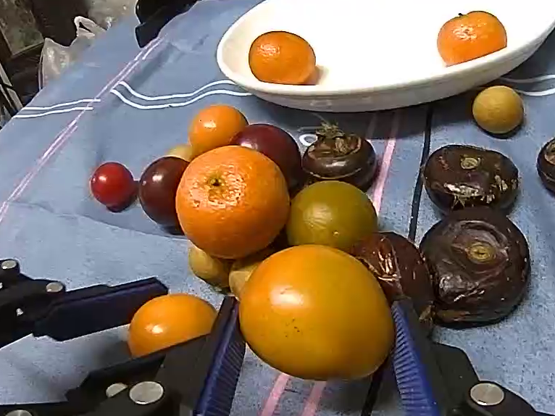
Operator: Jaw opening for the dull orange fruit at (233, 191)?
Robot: About 4.4 cm
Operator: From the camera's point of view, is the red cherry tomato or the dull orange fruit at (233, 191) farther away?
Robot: The red cherry tomato
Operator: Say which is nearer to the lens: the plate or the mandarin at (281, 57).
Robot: The mandarin
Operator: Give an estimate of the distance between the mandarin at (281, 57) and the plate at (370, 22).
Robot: About 11.9 cm
